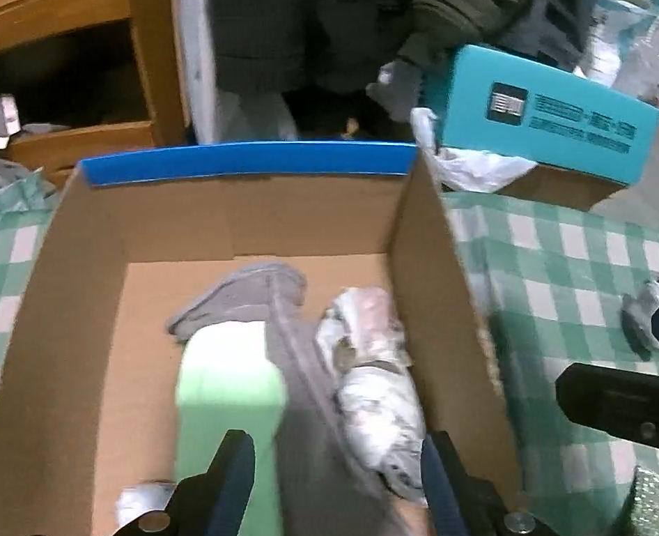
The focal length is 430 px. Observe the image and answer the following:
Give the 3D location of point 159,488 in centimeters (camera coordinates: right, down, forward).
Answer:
(-9.6, 12.0, 20.1)

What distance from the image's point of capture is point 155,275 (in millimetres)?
324

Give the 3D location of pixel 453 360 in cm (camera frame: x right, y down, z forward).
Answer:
(6.3, 4.6, 20.8)

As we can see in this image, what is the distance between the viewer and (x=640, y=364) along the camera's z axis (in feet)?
1.009

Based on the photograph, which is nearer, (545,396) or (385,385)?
(385,385)

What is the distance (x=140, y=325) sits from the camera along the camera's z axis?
29.7cm

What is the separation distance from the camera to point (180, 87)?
27.24 inches

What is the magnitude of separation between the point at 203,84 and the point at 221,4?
0.155 metres

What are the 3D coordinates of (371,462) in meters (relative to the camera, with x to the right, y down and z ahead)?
(0.023, 0.104, 0.213)

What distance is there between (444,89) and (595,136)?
0.751 ft

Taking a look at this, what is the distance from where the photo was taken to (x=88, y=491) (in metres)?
0.214

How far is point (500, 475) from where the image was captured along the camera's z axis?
151 millimetres

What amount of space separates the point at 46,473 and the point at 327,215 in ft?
0.809

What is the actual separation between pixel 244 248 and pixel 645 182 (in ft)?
4.492

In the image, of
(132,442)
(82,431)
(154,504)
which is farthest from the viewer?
(132,442)

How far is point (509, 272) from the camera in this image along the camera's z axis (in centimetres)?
32.9

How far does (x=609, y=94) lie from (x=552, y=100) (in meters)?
0.100

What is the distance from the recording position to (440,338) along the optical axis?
22.7 centimetres

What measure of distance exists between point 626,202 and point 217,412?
4.121ft

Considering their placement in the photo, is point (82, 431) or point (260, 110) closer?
point (82, 431)

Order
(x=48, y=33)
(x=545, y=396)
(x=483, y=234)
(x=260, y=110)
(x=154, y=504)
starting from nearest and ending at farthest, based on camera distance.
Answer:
(x=154, y=504)
(x=545, y=396)
(x=483, y=234)
(x=48, y=33)
(x=260, y=110)

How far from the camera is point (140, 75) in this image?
61.2 centimetres

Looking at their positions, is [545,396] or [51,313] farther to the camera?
[545,396]
